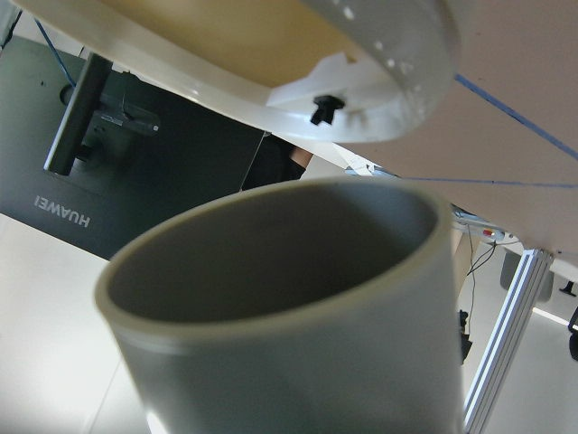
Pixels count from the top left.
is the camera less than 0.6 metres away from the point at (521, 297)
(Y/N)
N
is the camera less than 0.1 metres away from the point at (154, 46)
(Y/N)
N
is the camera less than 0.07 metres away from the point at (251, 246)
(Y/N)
N
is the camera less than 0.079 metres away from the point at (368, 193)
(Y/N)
N
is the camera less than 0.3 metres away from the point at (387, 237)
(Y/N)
Y
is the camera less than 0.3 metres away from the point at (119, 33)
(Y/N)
Y
